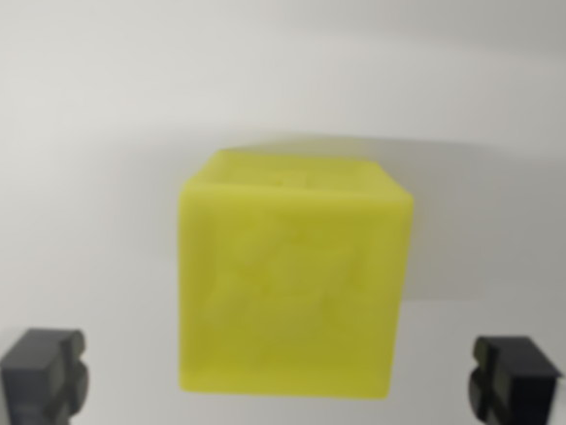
Operator: The point at (99,99) is how far from the camera? Use mm. Reply in plain English.
Robot: From where the picture was taken, the point at (99,99) is about 159 mm away.
Operator: Where along the depth axis is the point at (250,412), counting from the camera? Use mm. Reply in plain English.
Robot: The camera is separated from the point at (250,412) by 194 mm.
Operator: Report the depth value at the point at (209,308). Use mm. Reply in plain English.
Robot: The depth of the point at (209,308) is 120 mm.
Operator: Order the point at (269,295) and the point at (453,184) by distance to the camera: which is closest? Reply in plain English.
Robot: Between the point at (269,295) and the point at (453,184), the one that comes first in depth is the point at (269,295).
